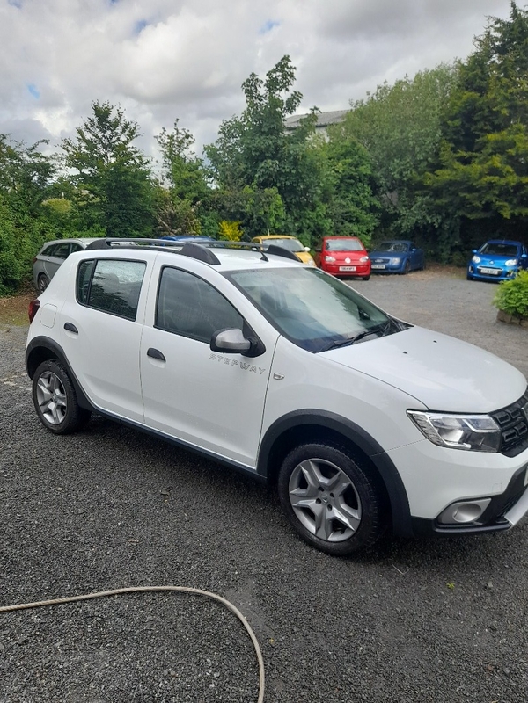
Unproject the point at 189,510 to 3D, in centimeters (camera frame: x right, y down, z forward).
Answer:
(-50, 107, 340)

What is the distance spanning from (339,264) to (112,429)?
13.6 metres

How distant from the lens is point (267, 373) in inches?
119

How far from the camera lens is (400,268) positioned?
19.8m

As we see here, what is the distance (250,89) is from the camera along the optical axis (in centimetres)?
2000

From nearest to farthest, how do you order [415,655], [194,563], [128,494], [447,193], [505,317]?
[415,655] < [194,563] < [128,494] < [505,317] < [447,193]

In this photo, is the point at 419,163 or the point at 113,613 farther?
the point at 419,163

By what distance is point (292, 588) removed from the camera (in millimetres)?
2693

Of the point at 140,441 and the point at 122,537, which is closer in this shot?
the point at 122,537

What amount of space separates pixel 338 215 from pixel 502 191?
696 cm

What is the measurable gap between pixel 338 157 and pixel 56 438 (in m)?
23.2

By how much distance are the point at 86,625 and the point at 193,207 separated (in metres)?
17.6

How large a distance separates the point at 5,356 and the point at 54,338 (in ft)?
12.4

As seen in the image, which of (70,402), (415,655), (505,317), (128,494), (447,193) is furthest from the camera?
(447,193)

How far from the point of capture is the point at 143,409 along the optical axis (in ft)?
12.2

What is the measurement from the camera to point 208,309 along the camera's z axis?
3355mm

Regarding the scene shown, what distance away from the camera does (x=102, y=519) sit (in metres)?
3.27

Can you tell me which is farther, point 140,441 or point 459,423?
point 140,441

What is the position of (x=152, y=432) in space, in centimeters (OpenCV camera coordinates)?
(-81, 59, 369)

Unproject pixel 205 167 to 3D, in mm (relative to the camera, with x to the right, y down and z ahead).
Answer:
(-2375, -7483, 20578)

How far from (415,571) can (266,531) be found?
2.99 feet

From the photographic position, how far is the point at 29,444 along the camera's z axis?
14.3 ft

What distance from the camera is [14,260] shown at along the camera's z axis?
12344 mm
